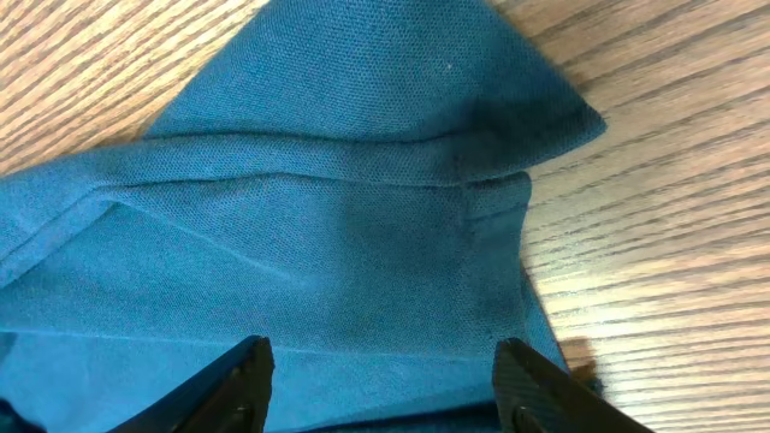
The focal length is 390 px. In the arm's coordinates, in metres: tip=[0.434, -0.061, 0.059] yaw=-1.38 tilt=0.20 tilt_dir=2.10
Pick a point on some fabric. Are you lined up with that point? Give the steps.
Fabric: pixel (303, 218)
Where the gripper would land: (411, 236)
Offset right in the image ≈ -0.041 m
Offset up in the image ≈ 0.004 m
Image right, in the arm's axes = (cos(yaw), sin(yaw)) = (cos(-1.38), sin(-1.38)) = (0.190, -0.982)
Image up, in the arm's axes = (-sin(yaw), cos(yaw)) = (0.982, 0.190)
Move = offset right * image right + offset up * image up = -0.041 * (0.190, -0.982) + 0.004 * (0.982, 0.190) = (-0.004, 0.041) m
New position = tip + move = (0.434, -0.061) + (-0.004, 0.041) = (0.430, -0.020) m
Length of the move = sqrt((-0.004)^2 + 0.041^2) = 0.041 m
Lined up (within 0.02 m)? 0.041 >= 0.02, so no
